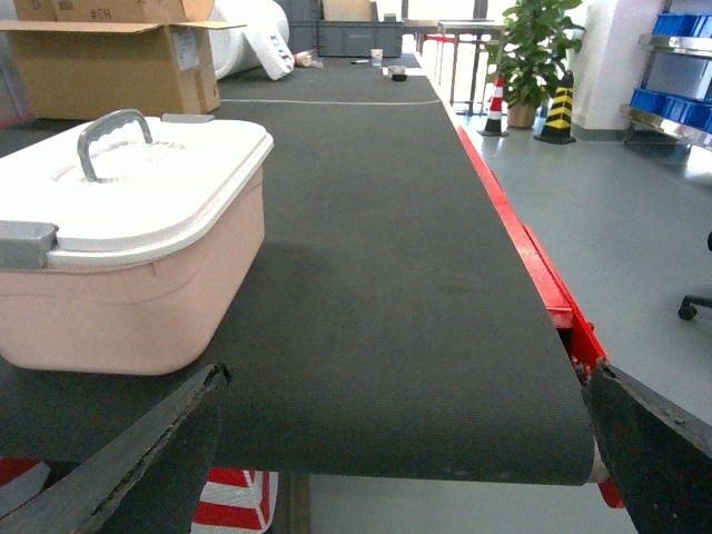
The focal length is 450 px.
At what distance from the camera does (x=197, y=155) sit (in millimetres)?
451

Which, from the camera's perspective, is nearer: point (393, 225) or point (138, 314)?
point (138, 314)

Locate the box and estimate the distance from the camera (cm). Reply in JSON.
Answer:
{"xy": [124, 289], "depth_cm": 32.8}

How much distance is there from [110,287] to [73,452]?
0.165 m

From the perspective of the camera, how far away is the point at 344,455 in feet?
1.241

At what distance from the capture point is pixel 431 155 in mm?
1009

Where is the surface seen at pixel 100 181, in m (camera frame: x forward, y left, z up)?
(0.381, 0.226, 0.081)

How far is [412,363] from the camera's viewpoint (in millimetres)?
426

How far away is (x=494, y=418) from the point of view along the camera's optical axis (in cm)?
38.2

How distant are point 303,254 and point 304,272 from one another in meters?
0.047

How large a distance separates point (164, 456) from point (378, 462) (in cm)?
32.9

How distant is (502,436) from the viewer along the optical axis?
1.234 feet

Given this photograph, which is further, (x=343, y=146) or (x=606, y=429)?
(x=343, y=146)

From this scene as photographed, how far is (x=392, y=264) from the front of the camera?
0.587 m

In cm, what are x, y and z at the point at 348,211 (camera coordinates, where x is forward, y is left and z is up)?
(73.7, 2.6, 10.6)

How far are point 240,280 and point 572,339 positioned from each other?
37.3 cm

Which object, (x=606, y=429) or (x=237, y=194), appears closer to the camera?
(x=606, y=429)

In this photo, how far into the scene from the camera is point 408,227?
2.249ft
